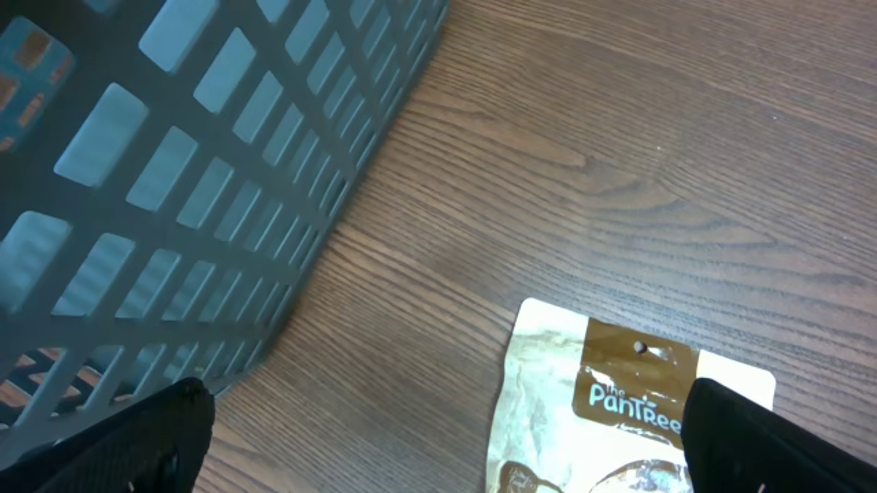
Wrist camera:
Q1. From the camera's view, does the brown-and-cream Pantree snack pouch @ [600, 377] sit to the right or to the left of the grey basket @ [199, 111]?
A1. Right.

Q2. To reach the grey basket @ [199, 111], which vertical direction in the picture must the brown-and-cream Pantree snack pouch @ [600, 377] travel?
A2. Up.

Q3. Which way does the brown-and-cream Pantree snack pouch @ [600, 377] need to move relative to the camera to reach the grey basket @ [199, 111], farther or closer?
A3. Closer.

